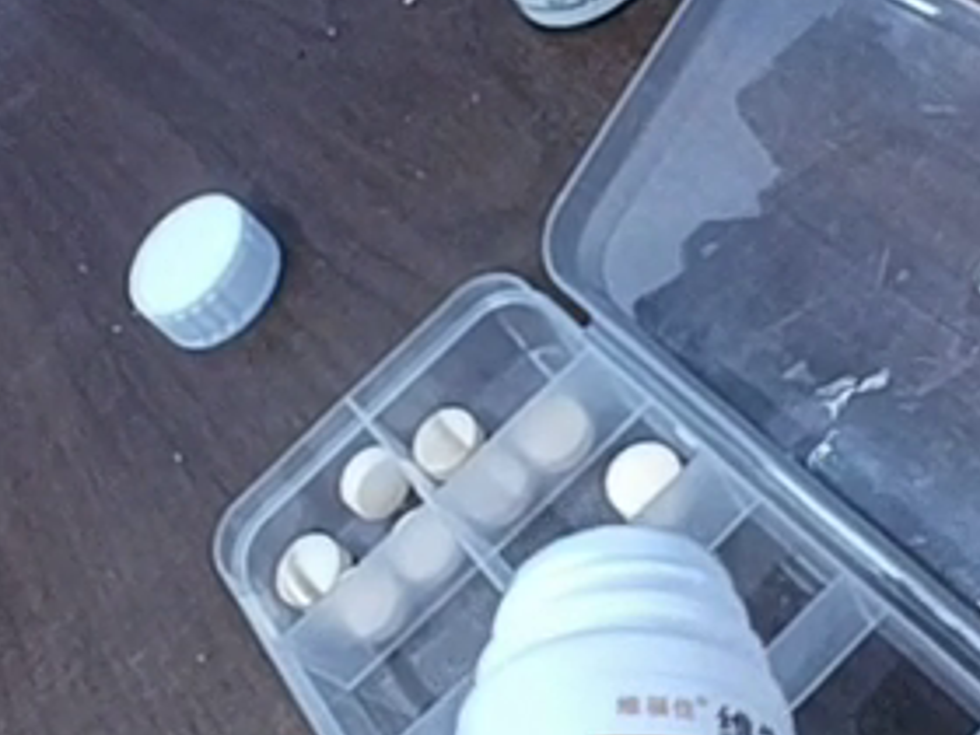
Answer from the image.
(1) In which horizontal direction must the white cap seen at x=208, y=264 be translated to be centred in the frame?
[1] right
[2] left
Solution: 1
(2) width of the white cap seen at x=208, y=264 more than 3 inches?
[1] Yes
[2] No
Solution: 2
